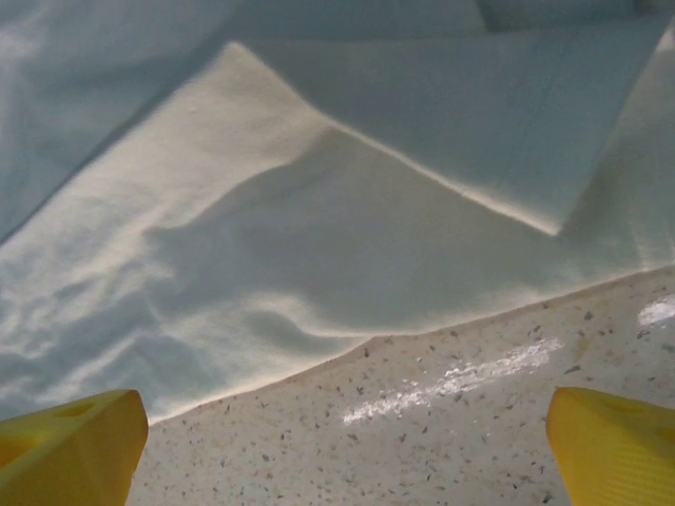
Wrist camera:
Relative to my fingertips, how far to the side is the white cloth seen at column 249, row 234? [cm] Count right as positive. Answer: -3.5
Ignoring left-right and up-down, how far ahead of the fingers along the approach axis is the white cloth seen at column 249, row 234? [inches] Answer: 2.8
